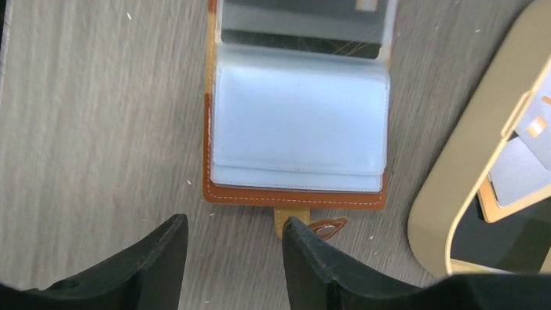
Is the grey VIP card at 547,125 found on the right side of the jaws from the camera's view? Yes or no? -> yes
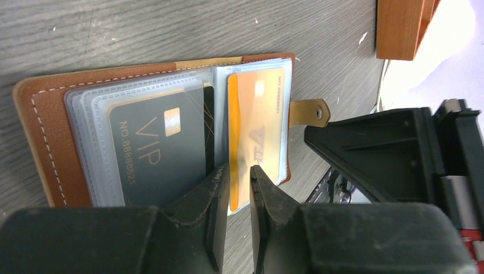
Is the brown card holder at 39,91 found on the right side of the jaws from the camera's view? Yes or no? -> no
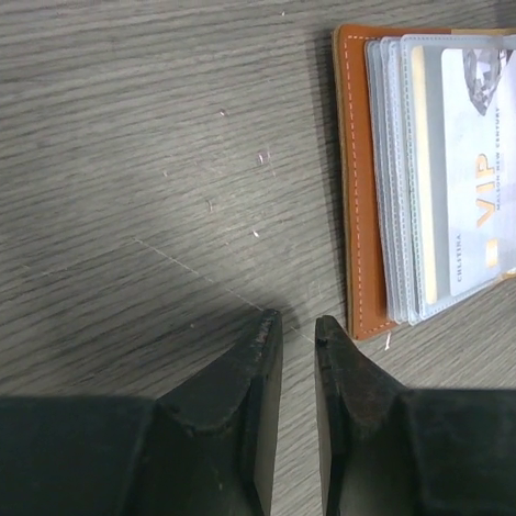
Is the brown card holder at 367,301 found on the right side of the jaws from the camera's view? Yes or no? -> yes
